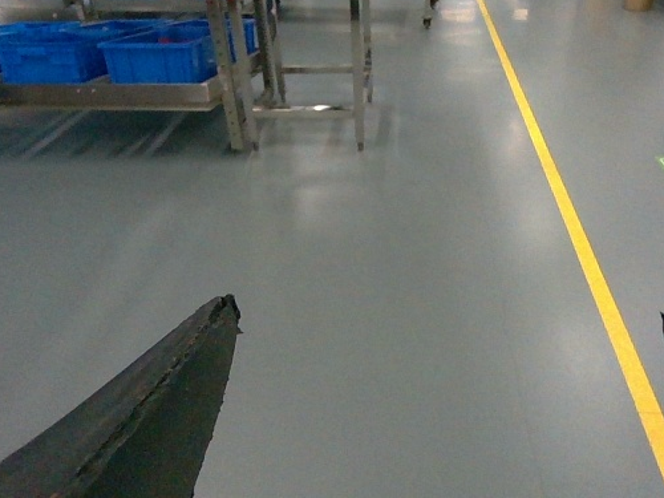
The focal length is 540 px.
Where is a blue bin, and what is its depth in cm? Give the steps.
Pixel: (173, 53)
Opposite edges: (109, 72), (212, 47)
Apparent span = sqrt((212 - 109)**2 + (72 - 47)**2) = 106 px
Actual span ~ 39.0 cm
Depth = focal length * actual span / apparent span = 540 * 39.0 / 106 = 198.7 cm
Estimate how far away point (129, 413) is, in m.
0.068
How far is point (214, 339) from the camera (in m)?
0.087
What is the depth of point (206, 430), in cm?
8.8
